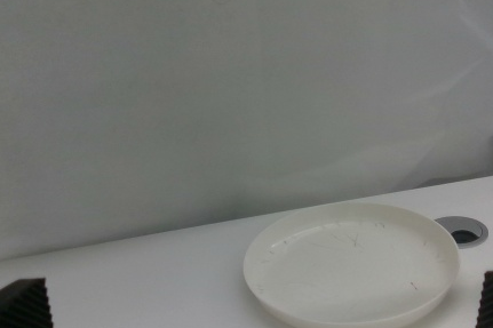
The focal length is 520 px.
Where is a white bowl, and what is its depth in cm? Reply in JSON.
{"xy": [350, 263], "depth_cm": 46.0}
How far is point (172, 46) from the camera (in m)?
0.519
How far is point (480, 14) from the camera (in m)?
0.555
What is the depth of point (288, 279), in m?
0.454
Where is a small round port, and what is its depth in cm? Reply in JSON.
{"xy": [464, 231], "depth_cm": 48.4}
